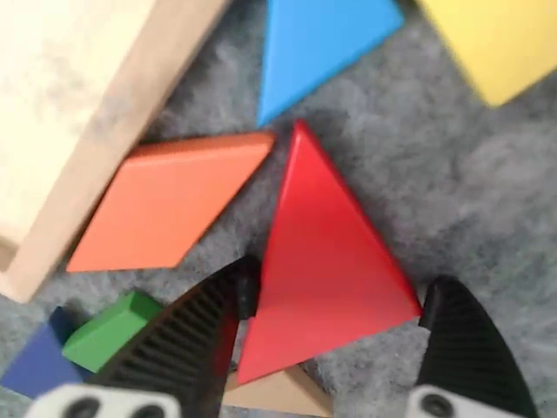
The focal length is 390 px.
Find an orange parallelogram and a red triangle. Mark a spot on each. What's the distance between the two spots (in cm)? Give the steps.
Orange parallelogram: at (170, 205), depth ≈ 9.6 cm
Red triangle: at (326, 236), depth ≈ 9.9 cm
Gap in the image plane ≈ 4.0 cm
Depth gap = 9.9 - 9.6 = 0.3 cm
Distance = √(gap in the image plane² + depth gap²) = √(4.0² + 0.3²) = 4.0 cm
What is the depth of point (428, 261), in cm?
10.8
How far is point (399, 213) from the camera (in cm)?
10.1
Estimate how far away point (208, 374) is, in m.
0.083
